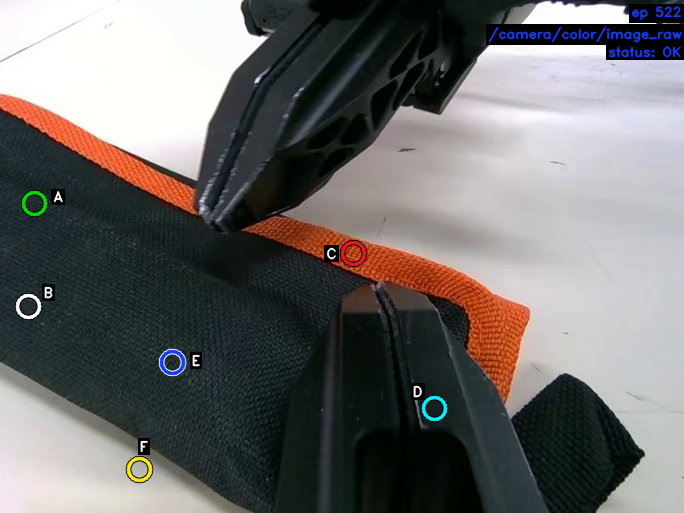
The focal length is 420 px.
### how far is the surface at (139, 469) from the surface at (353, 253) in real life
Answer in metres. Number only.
0.068

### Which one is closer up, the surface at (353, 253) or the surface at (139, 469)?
surface at (139, 469)

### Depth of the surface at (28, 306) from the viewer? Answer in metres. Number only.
0.093

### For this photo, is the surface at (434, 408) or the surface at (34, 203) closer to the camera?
surface at (434, 408)

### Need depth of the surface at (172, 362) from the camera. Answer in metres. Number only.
0.083

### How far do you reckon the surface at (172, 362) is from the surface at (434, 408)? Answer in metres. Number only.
0.052

